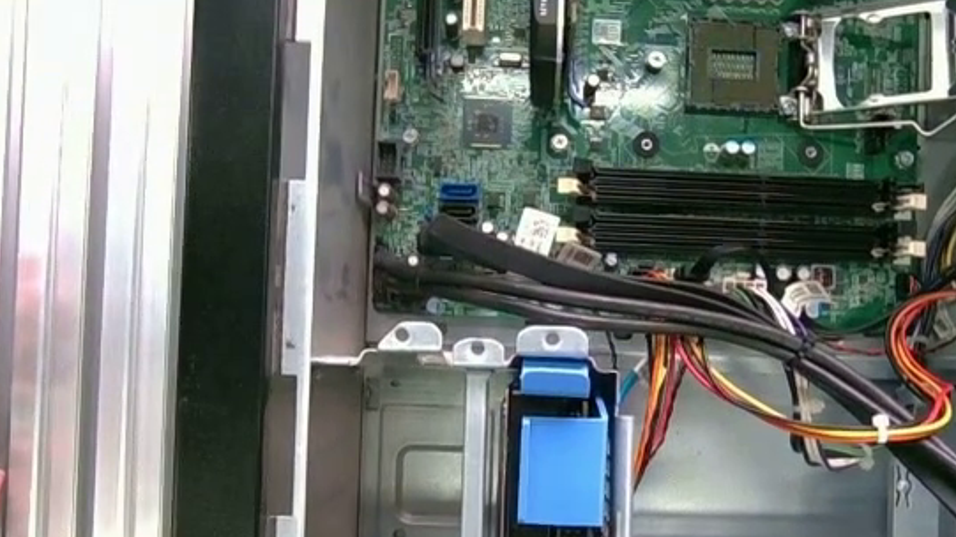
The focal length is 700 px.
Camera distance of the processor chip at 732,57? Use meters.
About 0.315 m.

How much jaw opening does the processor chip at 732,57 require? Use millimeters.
About 41 mm.

